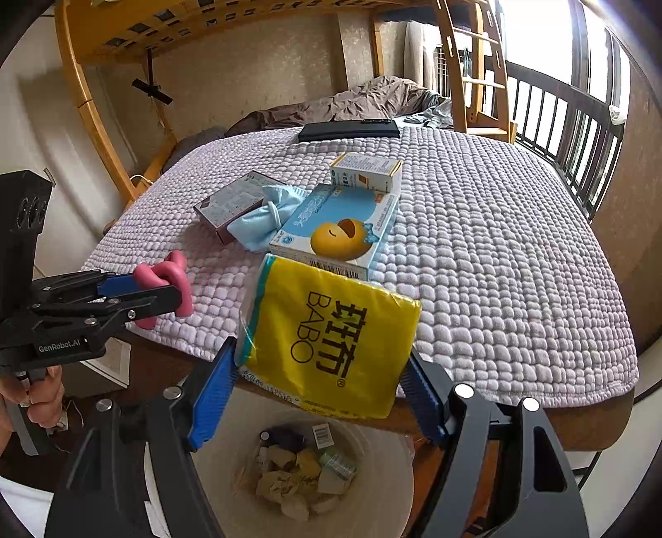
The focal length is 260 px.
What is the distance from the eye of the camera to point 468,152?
296 millimetres

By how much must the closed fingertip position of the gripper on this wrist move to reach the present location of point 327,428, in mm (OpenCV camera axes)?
(11, 197, 225)

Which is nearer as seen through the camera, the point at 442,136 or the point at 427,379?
the point at 427,379

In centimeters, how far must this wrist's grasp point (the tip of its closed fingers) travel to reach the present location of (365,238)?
9.2

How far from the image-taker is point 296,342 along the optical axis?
9.7cm

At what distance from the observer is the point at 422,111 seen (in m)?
1.539

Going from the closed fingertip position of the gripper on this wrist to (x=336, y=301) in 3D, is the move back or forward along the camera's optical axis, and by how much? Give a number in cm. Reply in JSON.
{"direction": "back", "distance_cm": 3.1}

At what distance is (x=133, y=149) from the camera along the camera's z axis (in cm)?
169.4

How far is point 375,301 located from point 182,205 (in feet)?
1.027

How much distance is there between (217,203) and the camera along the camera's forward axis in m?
0.245

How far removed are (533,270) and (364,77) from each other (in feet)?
8.549

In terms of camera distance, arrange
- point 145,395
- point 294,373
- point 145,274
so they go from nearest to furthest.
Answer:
point 294,373 < point 145,274 < point 145,395

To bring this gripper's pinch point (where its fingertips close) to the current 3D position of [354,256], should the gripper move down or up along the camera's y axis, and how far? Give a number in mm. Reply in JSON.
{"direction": "up", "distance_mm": 52}

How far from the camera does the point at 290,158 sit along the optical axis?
1.093 ft

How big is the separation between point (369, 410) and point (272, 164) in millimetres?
331

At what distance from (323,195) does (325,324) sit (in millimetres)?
156

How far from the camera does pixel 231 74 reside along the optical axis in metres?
1.616

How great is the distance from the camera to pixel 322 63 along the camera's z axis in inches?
70.39

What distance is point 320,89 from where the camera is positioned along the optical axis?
1990 millimetres

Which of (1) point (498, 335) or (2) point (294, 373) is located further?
(1) point (498, 335)

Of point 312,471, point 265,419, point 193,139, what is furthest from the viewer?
point 193,139

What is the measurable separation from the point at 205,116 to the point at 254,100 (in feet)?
1.537

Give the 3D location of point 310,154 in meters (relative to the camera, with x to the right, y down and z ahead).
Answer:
(-0.013, -0.174, 0.328)

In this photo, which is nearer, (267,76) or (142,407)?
(142,407)

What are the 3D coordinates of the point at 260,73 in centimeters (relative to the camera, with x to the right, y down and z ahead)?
(-53.5, -185.3, 170.2)

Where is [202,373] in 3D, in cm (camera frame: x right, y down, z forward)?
(-4.2, 3.4, 8.1)

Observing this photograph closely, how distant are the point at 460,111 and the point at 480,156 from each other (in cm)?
91.8
